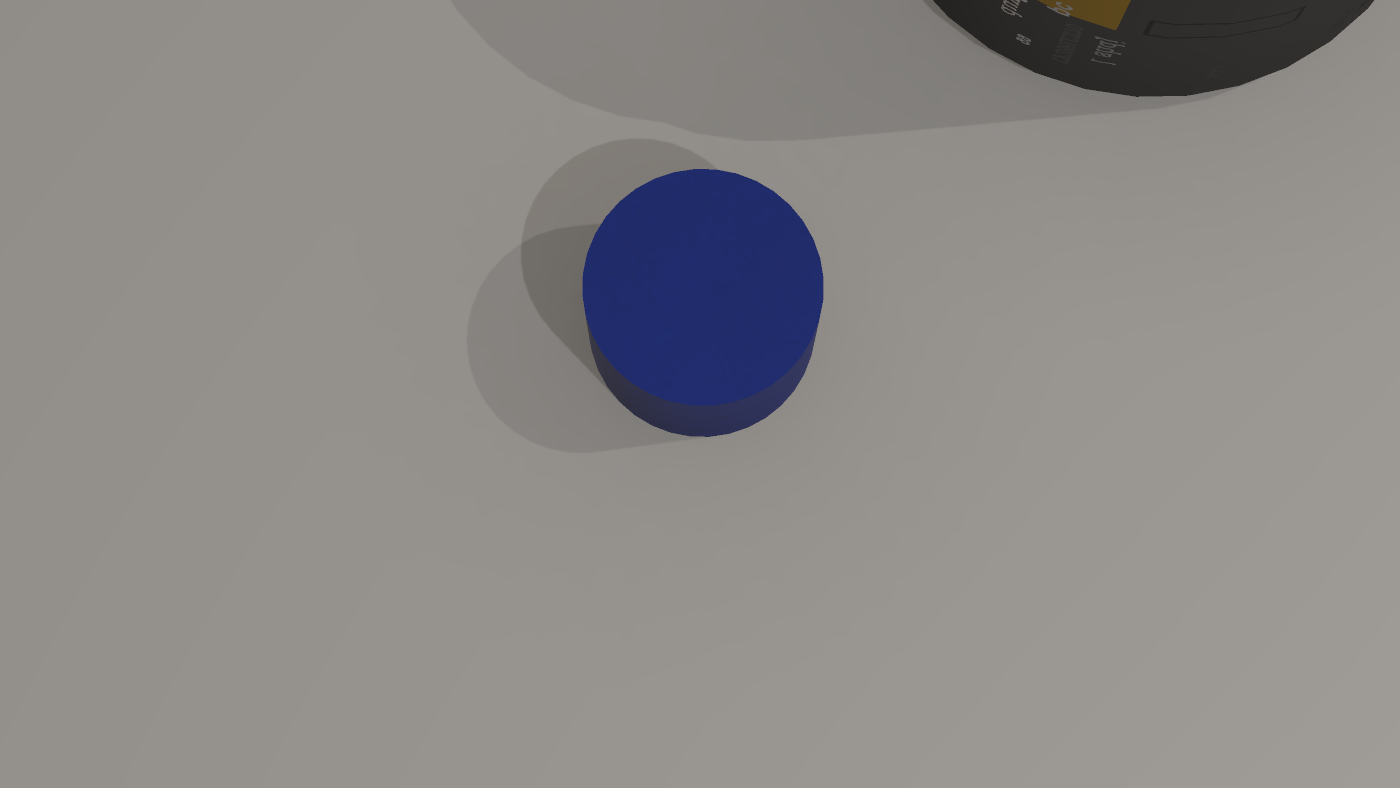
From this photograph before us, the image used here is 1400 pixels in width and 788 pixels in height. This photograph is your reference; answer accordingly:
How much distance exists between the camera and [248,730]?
43.8 centimetres

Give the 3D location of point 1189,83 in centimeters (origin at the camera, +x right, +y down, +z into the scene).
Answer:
(7.0, -4.4, 44.1)

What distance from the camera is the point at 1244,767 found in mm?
438

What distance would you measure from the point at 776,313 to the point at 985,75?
59 millimetres

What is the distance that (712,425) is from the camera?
0.435 metres

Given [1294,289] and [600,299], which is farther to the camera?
[1294,289]

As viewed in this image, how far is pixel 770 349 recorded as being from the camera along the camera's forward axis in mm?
419

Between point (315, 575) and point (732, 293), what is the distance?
0.244ft

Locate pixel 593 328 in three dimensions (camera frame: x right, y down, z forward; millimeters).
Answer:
(-14, -9, 419)

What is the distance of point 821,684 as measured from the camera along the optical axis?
17.30 inches

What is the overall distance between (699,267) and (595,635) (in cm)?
5.7

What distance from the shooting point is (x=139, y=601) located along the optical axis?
441 mm

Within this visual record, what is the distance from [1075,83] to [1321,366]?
0.054m

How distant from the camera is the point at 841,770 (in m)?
0.437

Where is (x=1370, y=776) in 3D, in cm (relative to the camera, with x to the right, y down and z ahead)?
(9.5, 5.4, 43.8)

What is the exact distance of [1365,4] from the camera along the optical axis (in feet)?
1.446

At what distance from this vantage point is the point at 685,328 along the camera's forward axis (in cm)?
42.0

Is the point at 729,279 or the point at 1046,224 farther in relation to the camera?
the point at 1046,224

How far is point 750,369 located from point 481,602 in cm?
5.5
